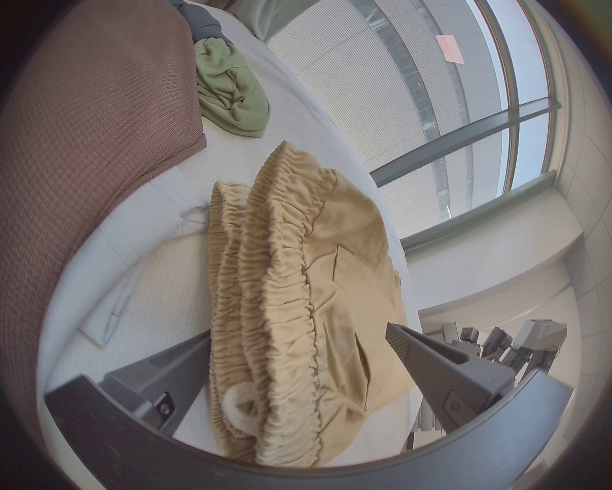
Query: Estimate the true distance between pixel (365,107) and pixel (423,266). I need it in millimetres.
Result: ~1748 mm.
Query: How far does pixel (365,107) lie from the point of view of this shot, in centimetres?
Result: ~89 cm.
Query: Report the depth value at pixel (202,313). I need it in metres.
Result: ~0.07 m.
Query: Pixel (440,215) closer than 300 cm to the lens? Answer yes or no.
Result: Yes.
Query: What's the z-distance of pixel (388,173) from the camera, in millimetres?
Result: ~1244 mm.
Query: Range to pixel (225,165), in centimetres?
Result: ~11 cm.
